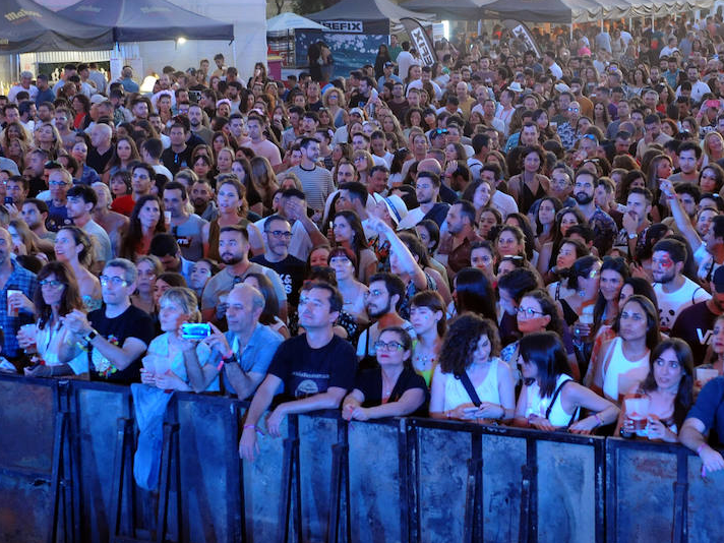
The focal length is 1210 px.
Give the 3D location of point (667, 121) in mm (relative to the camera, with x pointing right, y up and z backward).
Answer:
(3373, 1655, -13089)

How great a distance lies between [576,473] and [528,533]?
36 centimetres

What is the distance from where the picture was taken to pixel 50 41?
702 inches

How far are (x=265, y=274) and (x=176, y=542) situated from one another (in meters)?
1.87

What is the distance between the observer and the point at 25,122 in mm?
15314

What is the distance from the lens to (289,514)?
226 inches

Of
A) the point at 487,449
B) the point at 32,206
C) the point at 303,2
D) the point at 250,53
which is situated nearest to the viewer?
the point at 487,449

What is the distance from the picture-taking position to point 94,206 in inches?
358

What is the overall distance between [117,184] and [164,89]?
793cm

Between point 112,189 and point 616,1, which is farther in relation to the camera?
point 616,1

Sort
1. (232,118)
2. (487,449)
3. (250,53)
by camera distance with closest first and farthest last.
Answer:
(487,449) < (232,118) < (250,53)

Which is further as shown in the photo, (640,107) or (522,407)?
(640,107)

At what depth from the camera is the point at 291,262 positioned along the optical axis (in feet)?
26.3

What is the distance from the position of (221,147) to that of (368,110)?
180 inches

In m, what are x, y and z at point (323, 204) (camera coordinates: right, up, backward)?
(-0.34, 0.61, -11.03)

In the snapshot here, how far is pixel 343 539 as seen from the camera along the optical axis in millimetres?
5720

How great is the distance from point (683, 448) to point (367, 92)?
1404cm

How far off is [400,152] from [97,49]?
862cm

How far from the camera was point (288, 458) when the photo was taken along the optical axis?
5740 millimetres

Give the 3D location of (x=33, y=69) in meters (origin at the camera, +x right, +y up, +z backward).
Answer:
(-6.39, 3.95, -24.03)

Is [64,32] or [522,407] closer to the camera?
[522,407]

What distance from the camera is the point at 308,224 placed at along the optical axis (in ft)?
28.6

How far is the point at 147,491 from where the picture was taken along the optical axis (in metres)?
6.11
